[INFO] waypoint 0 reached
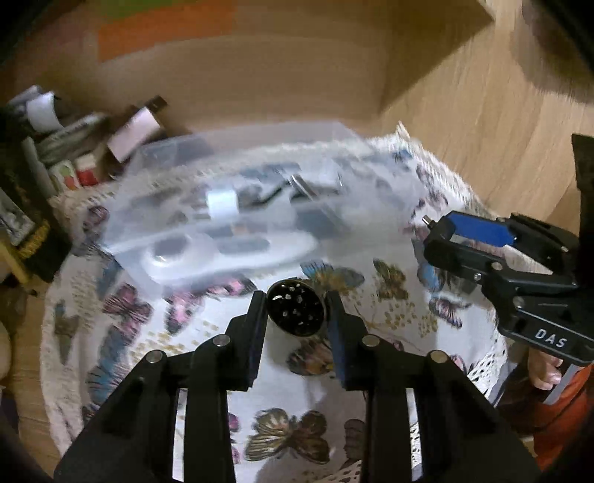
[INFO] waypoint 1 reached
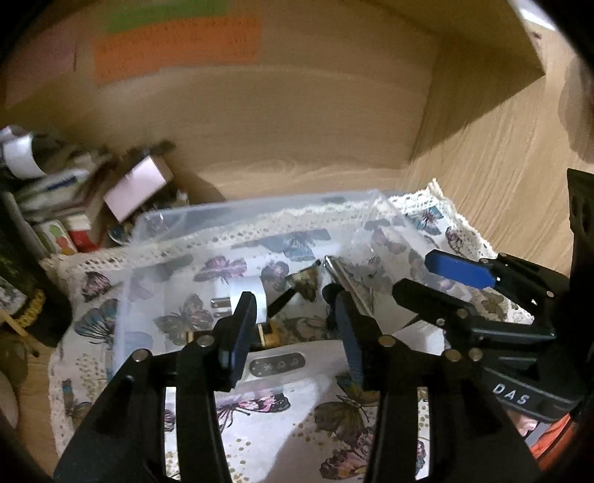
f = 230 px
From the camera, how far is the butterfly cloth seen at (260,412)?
The butterfly cloth seen at (260,412) is at a depth of 0.134 meters.
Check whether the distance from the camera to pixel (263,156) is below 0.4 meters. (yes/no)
Yes
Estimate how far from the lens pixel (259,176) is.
In camera coordinates, pixel (259,176) has a depth of 0.322 meters.
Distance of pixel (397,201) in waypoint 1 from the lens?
The range from the camera to pixel (397,201) in waypoint 1 is 0.361 meters.
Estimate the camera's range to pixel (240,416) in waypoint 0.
Pixel (240,416) in waypoint 0 lies at roughly 0.112 meters from the camera.
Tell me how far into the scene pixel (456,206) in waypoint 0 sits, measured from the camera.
Pixel (456,206) in waypoint 0 has a depth from the camera of 0.309 meters.
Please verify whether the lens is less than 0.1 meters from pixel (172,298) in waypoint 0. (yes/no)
No
